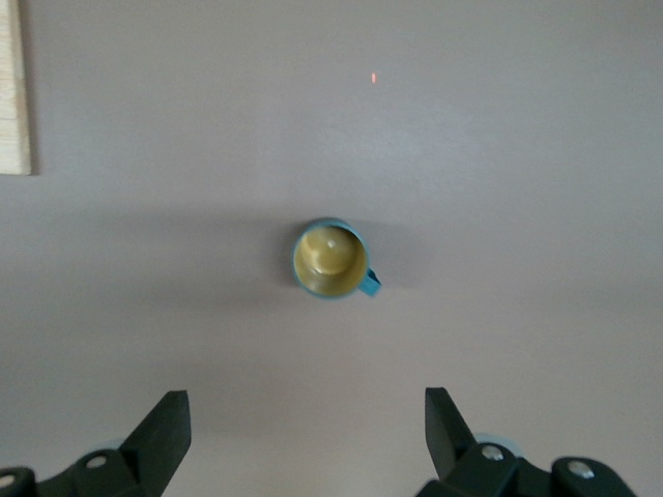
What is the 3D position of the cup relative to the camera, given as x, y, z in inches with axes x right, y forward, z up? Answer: -0.2, 20.1, -0.2
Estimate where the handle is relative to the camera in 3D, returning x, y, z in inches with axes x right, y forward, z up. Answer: 1.7, 19.7, -1.7
